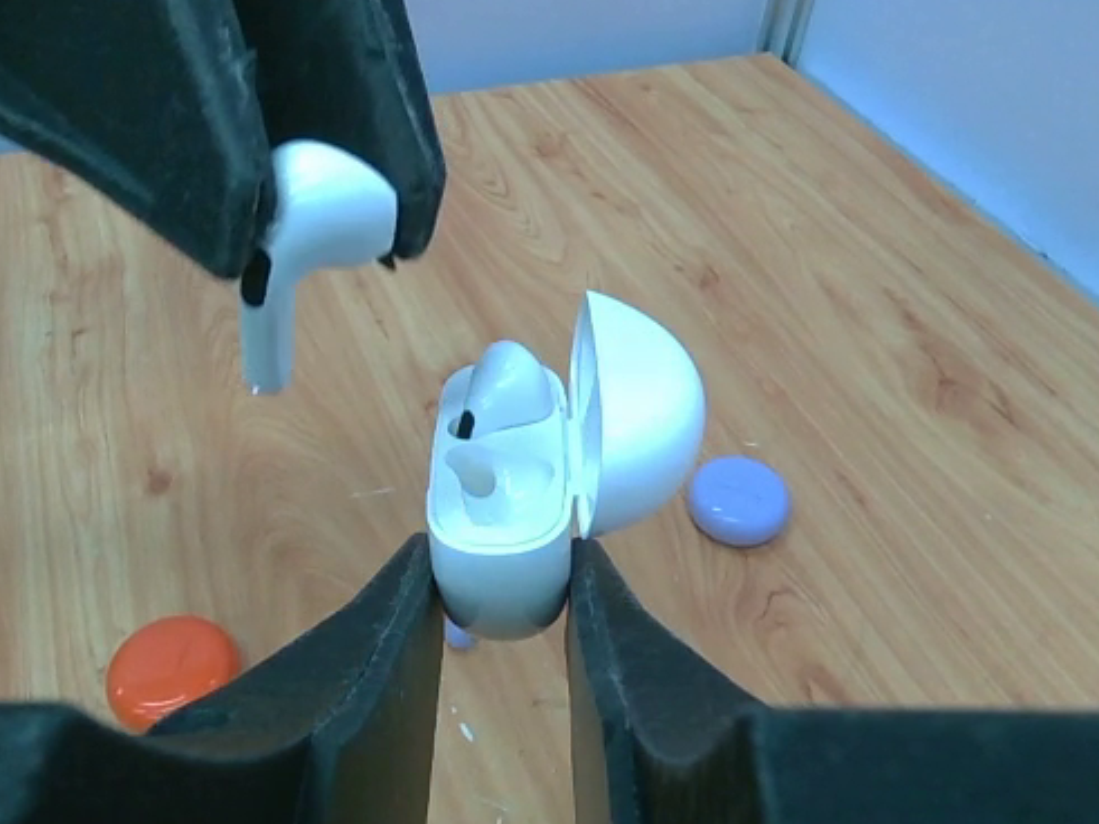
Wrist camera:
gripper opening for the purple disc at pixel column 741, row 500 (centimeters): 4.9
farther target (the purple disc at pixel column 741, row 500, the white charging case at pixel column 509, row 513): purple disc
